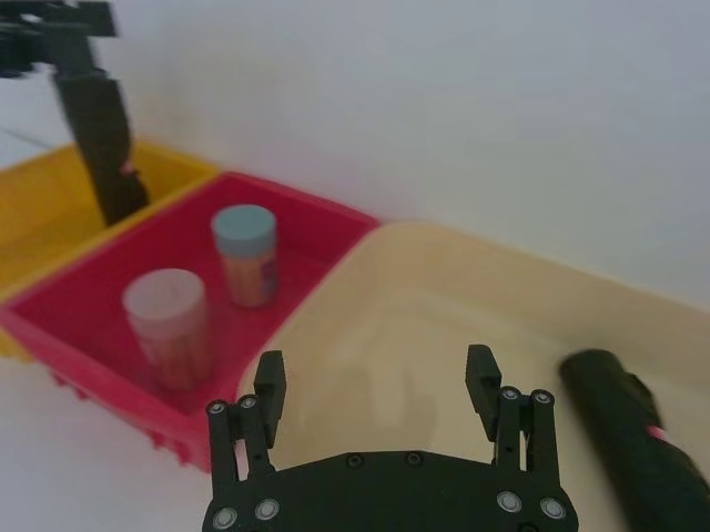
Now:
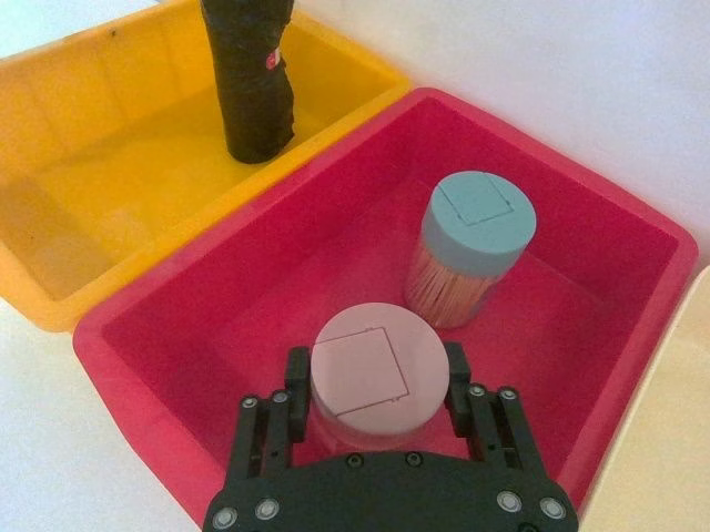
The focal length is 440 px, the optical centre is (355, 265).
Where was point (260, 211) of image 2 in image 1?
[116, 245]
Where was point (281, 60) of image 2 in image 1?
[135, 171]
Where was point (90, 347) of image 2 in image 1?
[9, 319]
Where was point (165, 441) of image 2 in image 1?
[56, 349]
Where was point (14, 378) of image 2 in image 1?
out of view
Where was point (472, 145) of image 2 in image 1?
[260, 199]
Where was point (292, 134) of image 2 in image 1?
hidden
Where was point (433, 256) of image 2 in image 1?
[223, 252]
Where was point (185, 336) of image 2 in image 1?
[76, 330]
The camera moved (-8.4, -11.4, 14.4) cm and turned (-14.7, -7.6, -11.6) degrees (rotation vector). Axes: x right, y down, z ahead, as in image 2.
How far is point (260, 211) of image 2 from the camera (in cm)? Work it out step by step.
Match in image 1: (116, 245)
Lens distortion: small
Without the rotation = (116, 245) rotated by (14.7, 7.6, 11.6) degrees = (196, 91)
Shift in y = 91 - 211 = -120 px
Pixels from centre = 91 - 265 = -174 px
Depth = (focal length * move down - pixels from centre * move ahead) / shift = (440 * (-11.4) - (-174) * 14.4) / (-120) = (-5016 - (-2505.6)) / (-120) = -2510.4 / (-120) = 20.9 cm
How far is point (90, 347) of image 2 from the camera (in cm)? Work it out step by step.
Match in image 1: (9, 319)
Lens distortion: small
Without the rotation = (9, 319) rotated by (14.7, 7.6, 11.6) degrees = (97, 146)
Shift in y = 146 - 347 = -201 px
Pixels from centre = 146 - 265 = -119 px
Depth = (focal length * move down - pixels from centre * move ahead) / shift = (440 * (-11.4) - (-119) * 14.4) / (-201) = (-5016 - (-1713.6)) / (-201) = -3302.4 / (-201) = 16.4 cm
